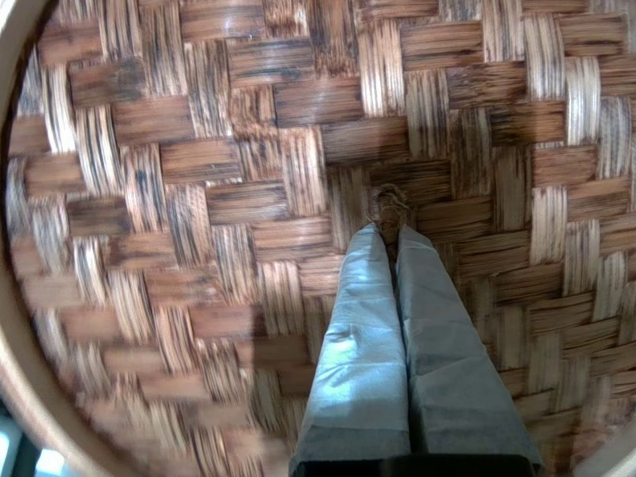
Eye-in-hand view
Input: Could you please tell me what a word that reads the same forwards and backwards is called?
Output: A word that reads the same forwards and backwards is called a palindrome.
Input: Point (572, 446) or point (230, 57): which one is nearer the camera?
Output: point (230, 57)
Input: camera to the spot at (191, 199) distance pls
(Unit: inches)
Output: 5.3
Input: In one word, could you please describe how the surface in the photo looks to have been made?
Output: Woven
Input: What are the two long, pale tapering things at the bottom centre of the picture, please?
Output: Gripper fingers
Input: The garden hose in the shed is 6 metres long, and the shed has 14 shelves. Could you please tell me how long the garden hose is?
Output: The garden hose is 6 metres long.
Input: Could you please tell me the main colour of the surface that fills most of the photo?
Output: Brown
